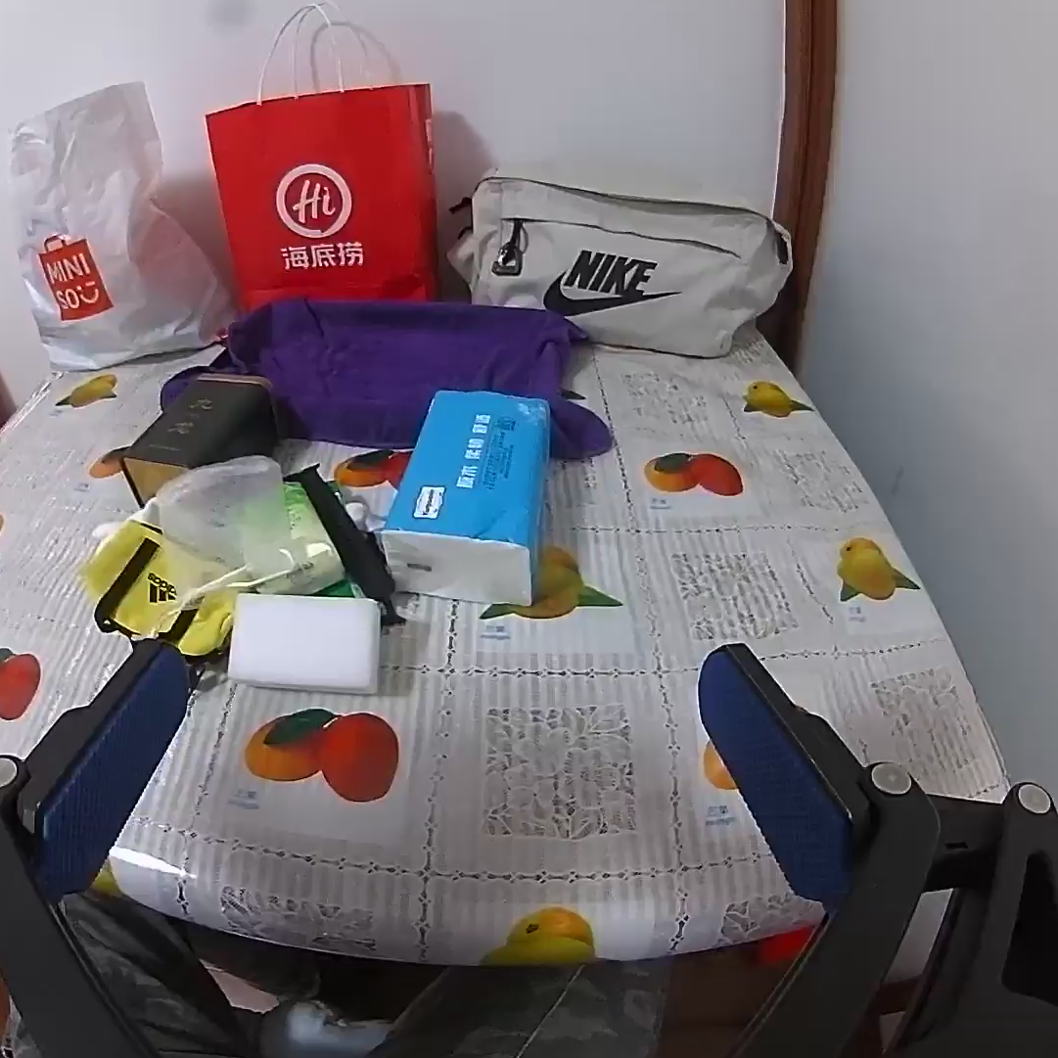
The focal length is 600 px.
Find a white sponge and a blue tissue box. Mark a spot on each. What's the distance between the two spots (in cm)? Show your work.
White sponge: at (287, 639), depth ≈ 31.2 cm
Blue tissue box: at (461, 533), depth ≈ 34.3 cm
Offset in the image plane ≈ 11.1 cm
Depth offset = 34.3 - 31.2 = 3.1 cm
Distance = √(offset in the image plane² + depth offset²) = √(11.1² + 3.1²) = 11.5 cm
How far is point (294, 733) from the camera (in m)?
0.30
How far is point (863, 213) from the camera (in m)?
0.55
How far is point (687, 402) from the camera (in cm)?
54.1
